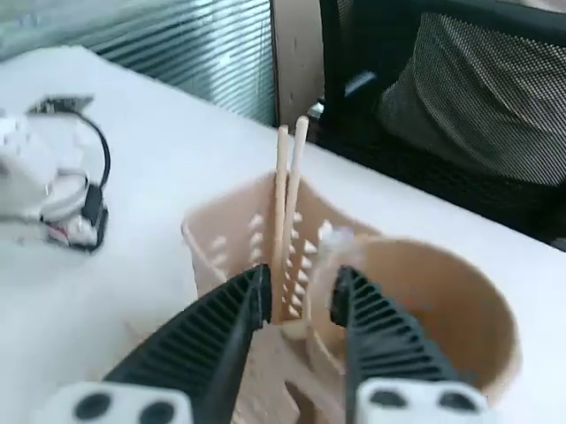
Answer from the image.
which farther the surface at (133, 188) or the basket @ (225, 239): surface at (133, 188)
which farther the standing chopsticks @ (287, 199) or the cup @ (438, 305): standing chopsticks
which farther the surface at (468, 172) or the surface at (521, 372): surface at (468, 172)
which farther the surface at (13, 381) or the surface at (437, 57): surface at (437, 57)
